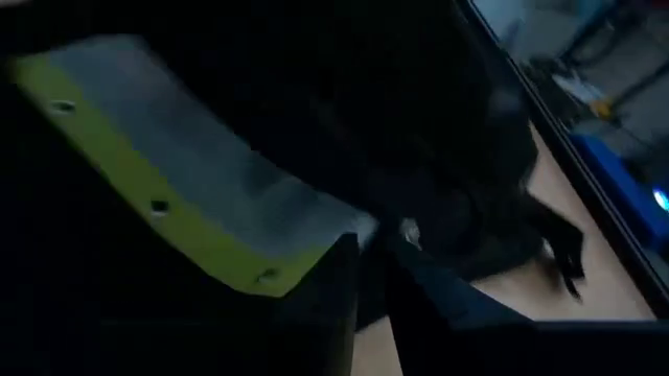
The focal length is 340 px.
The distance from the camera to the point at column 602, row 248 is 395 millimetres.
The point at column 328, row 271 sits 77 millimetres from the camera.
Along the camera's viewing axis, the point at column 290, row 206 is 153 millimetres out.
Along the camera's viewing axis, the point at column 327, row 164 is 164 millimetres out.
Comparing the point at column 400, row 263 and the point at column 554, row 184, the more distant object is the point at column 554, row 184.
The direct distance between the point at column 290, row 206 and the point at column 327, row 164 works out to 28 millimetres.
